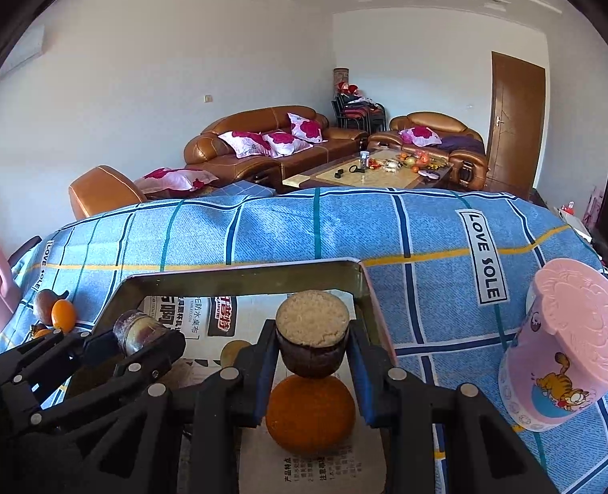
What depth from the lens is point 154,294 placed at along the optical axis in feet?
0.616

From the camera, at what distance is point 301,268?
176 millimetres

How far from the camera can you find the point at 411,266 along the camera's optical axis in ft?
0.627

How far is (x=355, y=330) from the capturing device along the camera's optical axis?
0.329ft

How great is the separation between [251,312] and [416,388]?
145mm

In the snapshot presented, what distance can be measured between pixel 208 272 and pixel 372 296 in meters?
0.121

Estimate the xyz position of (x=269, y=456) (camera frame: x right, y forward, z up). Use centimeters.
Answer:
(-2.0, 9.8, -11.5)

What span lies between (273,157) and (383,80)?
261.8cm

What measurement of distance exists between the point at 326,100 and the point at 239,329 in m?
4.171

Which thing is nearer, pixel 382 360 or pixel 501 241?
pixel 382 360

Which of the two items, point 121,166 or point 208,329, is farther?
point 121,166

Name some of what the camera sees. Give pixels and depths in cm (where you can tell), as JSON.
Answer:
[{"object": "orange", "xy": [310, 413], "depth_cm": 9.4}, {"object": "pink cartoon cup", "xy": [564, 343]}]

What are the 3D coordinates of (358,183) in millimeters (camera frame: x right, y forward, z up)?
(300, 1326, 360)

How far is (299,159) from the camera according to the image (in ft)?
7.075

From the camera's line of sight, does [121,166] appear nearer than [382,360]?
No

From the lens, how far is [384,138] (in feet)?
9.235

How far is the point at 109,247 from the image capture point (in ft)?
0.781

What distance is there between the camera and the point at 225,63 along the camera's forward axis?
6.831ft
